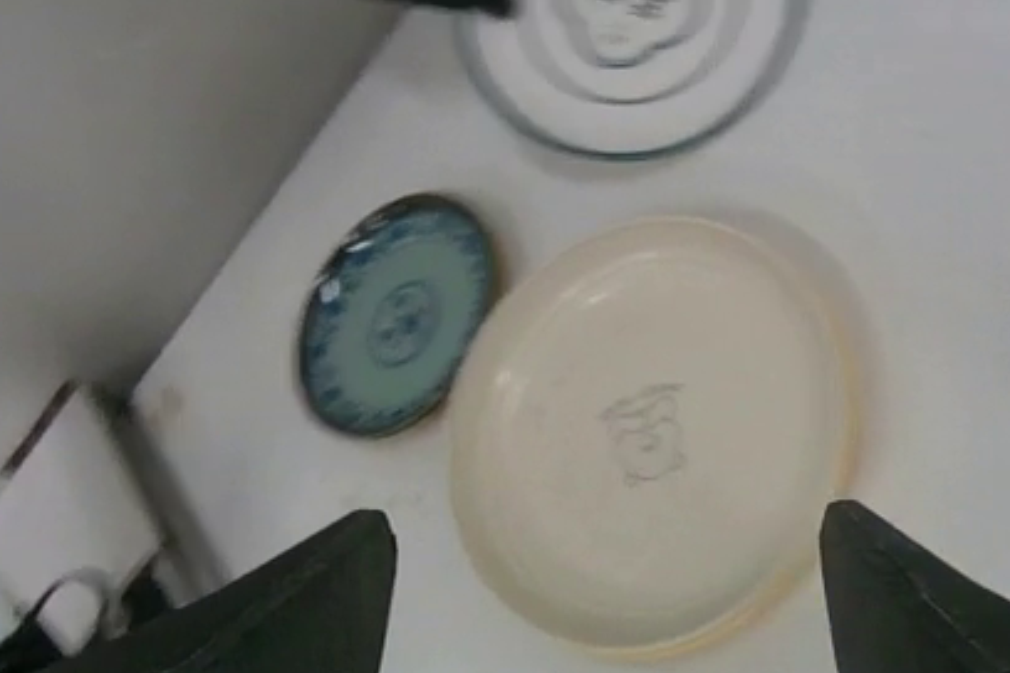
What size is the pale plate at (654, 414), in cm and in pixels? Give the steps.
Real size ≈ 19.8 cm
Opposite edges: (652, 221), (652, 654)
Size in pixels = 654 − 221 = 433 px
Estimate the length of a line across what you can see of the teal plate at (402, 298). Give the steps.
Real size ≈ 14.5 cm
Opposite edges: (335, 429), (449, 201)
Size in pixels = √((449 − 335)² + (429 − 201)²) = 255 px
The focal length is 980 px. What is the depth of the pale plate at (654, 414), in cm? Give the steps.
Distance from the camera = focal length × real size / size in pixels = 980 × 19.8 / 433 = 44.8 cm
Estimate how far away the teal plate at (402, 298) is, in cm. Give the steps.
Distance from the camera = focal length × real size / size in pixels = 980 × 14.5 / 255 = 55.7 cm
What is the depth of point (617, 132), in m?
0.532
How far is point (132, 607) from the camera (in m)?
0.630
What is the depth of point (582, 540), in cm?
44.9
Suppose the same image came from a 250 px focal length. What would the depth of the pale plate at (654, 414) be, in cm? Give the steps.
Distance from the camera = focal length × real size / size in pixels = 250 × 19.8 / 433 = 11.4 cm
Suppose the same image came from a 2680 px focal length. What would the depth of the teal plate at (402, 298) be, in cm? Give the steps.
Distance from the camera = focal length × real size / size in pixels = 2680 × 14.5 / 255 = 152.4 cm
